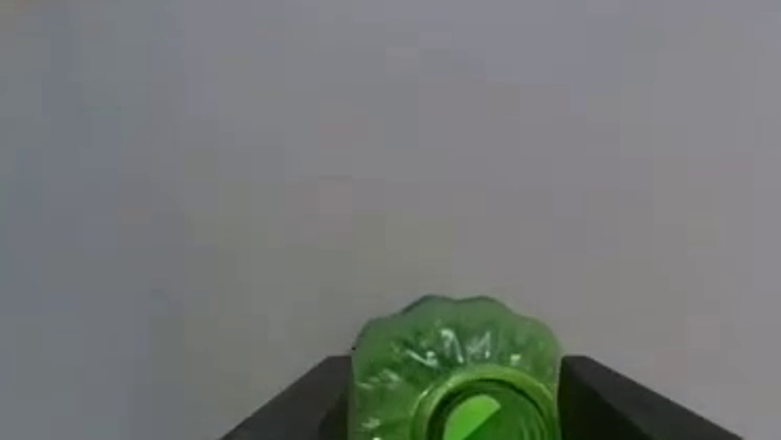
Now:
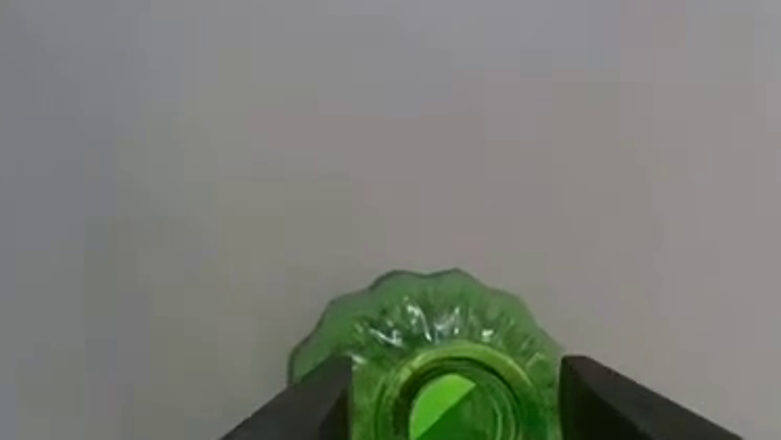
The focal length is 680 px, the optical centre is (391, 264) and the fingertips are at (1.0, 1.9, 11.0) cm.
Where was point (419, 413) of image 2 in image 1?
[451, 430]
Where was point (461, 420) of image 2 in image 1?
[489, 436]
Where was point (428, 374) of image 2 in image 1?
[460, 394]
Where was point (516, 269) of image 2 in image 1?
[543, 288]
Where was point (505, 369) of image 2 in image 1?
[534, 391]
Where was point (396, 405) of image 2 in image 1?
[430, 422]
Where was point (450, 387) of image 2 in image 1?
[479, 406]
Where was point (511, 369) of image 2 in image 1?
[540, 391]
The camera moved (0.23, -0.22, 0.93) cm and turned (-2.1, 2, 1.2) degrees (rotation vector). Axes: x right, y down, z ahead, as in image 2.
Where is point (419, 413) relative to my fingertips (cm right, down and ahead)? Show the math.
Same point in image 1: (451, 430)
Lens distortion: small
With the camera's turn undone = (451, 430) rotated by (2.1, -2, -1.2) degrees = (430, 402)
Shift in x = 430 - 419 = 11 px
Pixels from centre = 430 - 391 = 39 px
Depth = (focal length × move right - pixels from centre × move ahead) / shift = (680 × 0.23 - 39 × 0.93) / 11 = (156.4 - 36.27) / 11 = 120.13 / 11 = 10.9 cm
Right of the camera = (x - centre x) × depth / focal length = (419 - 391) × 10.9 / 680 = 0.4 cm
Down from the camera = (y - centre y) × depth / focal length = (413 - 264) × 10.9 / 680 = 2.4 cm
Offset = (right, down, depth) - fingertips = (0.4, 2.4, 10.9) - (1.0, 1.9, 11.0) = (-0.6, 0.5, -0.1) cm
Between the fingers? yes
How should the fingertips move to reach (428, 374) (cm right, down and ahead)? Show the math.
Same point in image 1: (460, 394)
Lens distortion: small
With the camera's turn undone = (460, 394) rotated by (2.1, -2, -1.2) degrees = (438, 367)
Shift in x = 438 - 428 = 10 px
Pixels from centre = 438 - 391 = 47 px
Depth = (focal length × move right - pixels from centre × move ahead) / shift = (680 × 0.23 - 47 × 0.93) / 10 = (156.4 - 43.71) / 10 = 112.69 / 10 = 11.3 cm
Right of the camera = (x - centre x) × depth / focal length = (428 - 391) × 11.3 / 680 = 0.6 cm
Down from the camera = (y - centre y) × depth / focal length = (374 - 264) × 11.3 / 680 = 1.8 cm
Offset = (right, down, depth) - fingertips = (0.6, 1.8, 11.3) - (1.0, 1.9, 11.0) = (-0.4, -0.1, 0.3) cm
Between the fingers? yes
